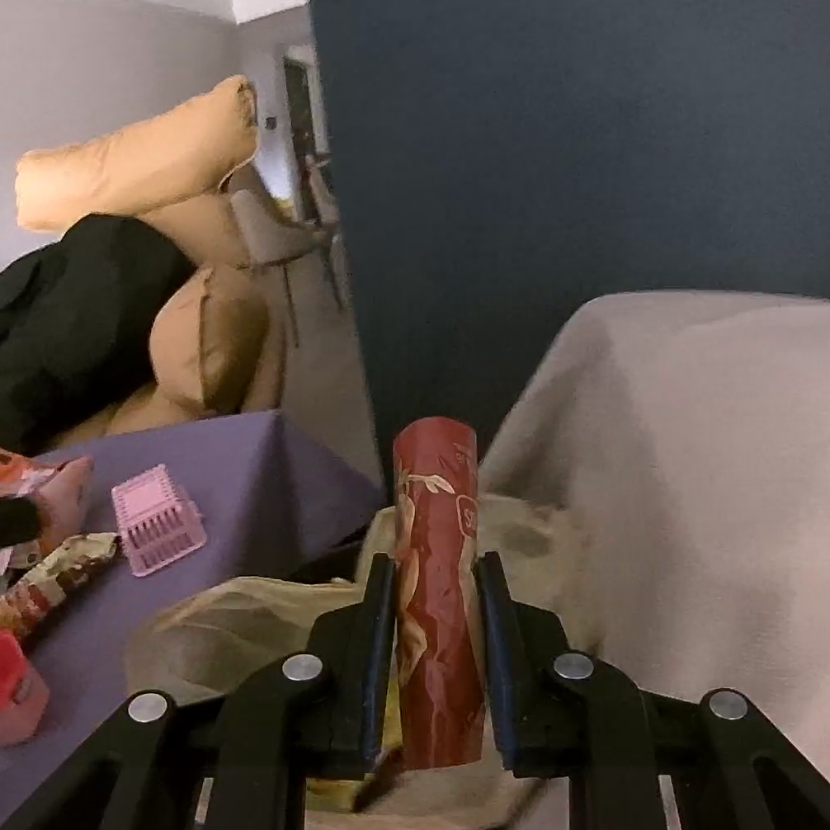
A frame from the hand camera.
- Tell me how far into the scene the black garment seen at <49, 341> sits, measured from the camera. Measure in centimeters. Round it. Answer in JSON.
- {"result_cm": 59}
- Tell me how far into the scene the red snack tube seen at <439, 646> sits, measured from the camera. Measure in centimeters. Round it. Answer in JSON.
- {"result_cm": 10}
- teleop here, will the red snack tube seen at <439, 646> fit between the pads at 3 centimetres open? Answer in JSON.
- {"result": true}
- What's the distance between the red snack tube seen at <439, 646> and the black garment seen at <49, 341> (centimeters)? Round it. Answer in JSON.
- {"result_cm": 77}
